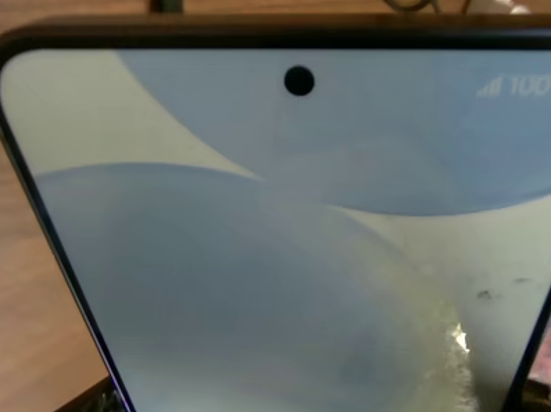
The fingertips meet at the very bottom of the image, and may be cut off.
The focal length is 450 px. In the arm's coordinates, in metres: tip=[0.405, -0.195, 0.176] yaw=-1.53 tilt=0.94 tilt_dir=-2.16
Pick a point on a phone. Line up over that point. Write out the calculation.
Phone: at (315, 182)
Going straight down, the gripper lands at: (317, 399)
Gap right in the image ≈ 0.009 m
Gap up in the image ≈ 0.053 m
Image right, in the arm's axes = (cos(yaw), sin(yaw)) = (cos(-1.53), sin(-1.53)) = (0.041, -0.999)
Image up, in the arm's axes = (-sin(yaw), cos(yaw)) = (0.999, 0.041)
Move = gap right × image right + gap up × image up = 0.009 × (0.041, -0.999) + 0.053 × (0.999, 0.041) = (0.053, -0.007) m
Goal = tip + move = (0.405, -0.195) + (0.053, -0.007) = (0.458, -0.202) m
Length of the move = √(0.053² + (-0.007)²) = 0.053 m
Already lined up (within 0.02 m)? 0.053 ≥ 0.02, so no
